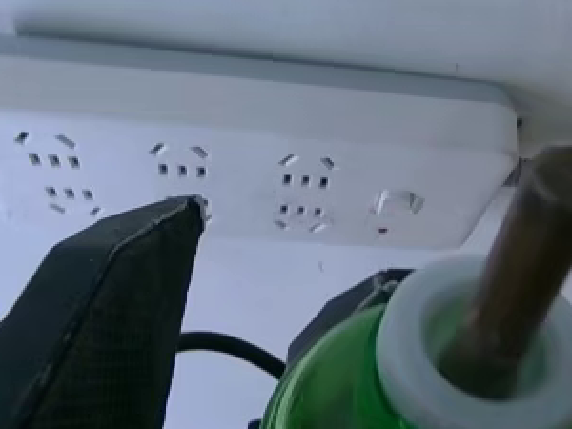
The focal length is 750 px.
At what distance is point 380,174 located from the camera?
0.781 feet

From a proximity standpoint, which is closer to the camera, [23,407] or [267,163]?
[23,407]

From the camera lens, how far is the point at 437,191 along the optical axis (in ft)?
0.807

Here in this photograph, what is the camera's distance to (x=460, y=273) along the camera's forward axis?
7.7 cm

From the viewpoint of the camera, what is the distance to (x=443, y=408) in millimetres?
72

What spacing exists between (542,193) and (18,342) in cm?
4.7

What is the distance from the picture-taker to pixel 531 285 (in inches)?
2.60

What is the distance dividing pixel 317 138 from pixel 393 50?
37 mm

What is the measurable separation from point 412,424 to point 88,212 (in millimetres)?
211

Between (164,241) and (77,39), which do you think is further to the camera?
(77,39)

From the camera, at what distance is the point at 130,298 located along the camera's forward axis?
8.0 cm

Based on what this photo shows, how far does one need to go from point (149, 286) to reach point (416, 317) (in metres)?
0.029

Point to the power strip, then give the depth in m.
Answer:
[224,142], 0.227 m

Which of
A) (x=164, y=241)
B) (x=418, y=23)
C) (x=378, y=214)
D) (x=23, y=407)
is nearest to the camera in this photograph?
(x=23, y=407)

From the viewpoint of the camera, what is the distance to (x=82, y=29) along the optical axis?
9.08 inches

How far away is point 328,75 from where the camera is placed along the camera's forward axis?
0.229 metres

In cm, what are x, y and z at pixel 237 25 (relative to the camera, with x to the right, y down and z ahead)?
(-1.4, -5.6, 22.3)

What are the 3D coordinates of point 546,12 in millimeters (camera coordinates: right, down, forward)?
(76, -59, 206)
